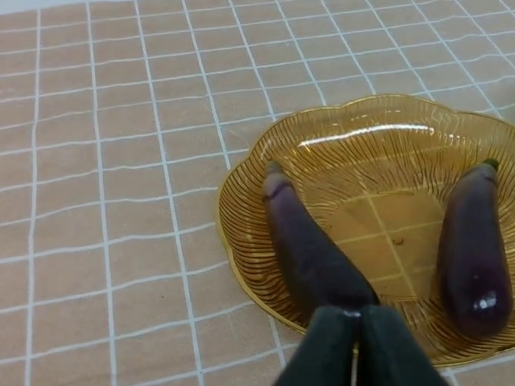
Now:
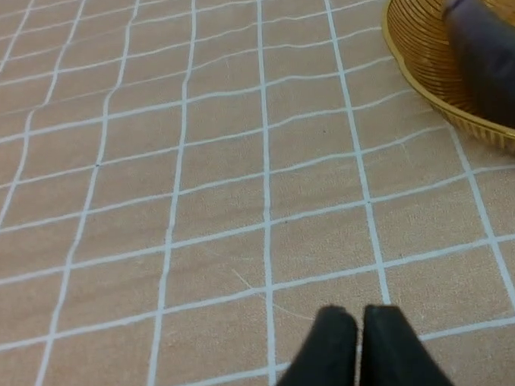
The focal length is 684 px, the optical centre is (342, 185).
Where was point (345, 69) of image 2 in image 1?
[180, 230]
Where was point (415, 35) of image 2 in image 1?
[240, 213]
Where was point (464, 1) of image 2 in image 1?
[280, 192]
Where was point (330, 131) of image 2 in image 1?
[167, 297]
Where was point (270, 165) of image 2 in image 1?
[114, 330]
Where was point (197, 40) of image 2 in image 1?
[40, 182]
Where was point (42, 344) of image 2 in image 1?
out of view
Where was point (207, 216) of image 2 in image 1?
[60, 383]
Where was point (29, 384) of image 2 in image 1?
out of view
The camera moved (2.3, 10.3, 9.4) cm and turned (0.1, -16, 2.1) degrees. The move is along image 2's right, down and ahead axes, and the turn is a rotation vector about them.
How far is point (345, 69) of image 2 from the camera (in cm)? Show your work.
In image 1: (180, 230)
Lens distortion: small
Corrected for the turn = (180, 230) rotated by (-0.1, 16, -2.1) degrees = (376, 232)
Parallax in y = 232 − 69 = 163 px
Pixels from centre = 232 − 185 = 47 px
Depth = (focal length × move down − pixels from centre × move ahead) ÷ parallax = (684 × 10.3 − 47 × 9.4) ÷ 163 = (7045.2 − 441.8) ÷ 163 = 6603.4 ÷ 163 = 40.5 cm
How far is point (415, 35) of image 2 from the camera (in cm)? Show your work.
In image 1: (240, 213)
Lens distortion: small
Corrected for the turn = (240, 213) rotated by (-0.1, 16, -2.1) degrees = (433, 214)
Parallax in y = 214 − 35 = 179 px
Pixels from centre = 214 − 185 = 29 px
Depth = (focal length × move down − pixels from centre × move ahead) ÷ parallax = (684 × 10.3 − 29 × 9.4) ÷ 179 = (7045.2 − 272.6) ÷ 179 = 6772.6 ÷ 179 = 37.8 cm
